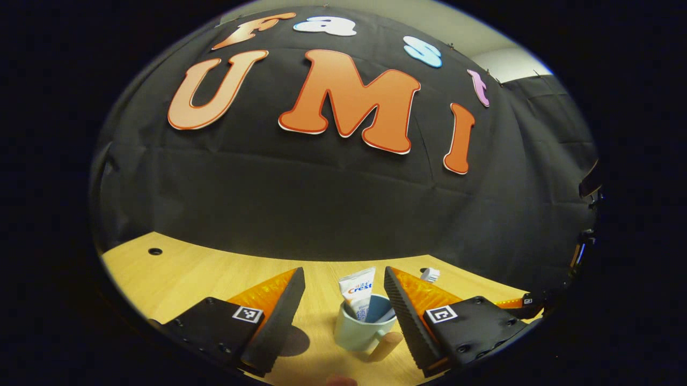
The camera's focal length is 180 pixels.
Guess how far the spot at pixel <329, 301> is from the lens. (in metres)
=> 0.326 m
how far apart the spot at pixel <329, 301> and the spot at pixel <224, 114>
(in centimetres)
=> 58.3 cm
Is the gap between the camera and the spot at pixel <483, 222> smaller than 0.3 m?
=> no
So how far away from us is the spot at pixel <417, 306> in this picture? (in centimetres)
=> 7.6 cm
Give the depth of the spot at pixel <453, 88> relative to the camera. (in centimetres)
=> 47.0 cm
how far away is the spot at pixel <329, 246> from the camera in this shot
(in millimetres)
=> 489 mm
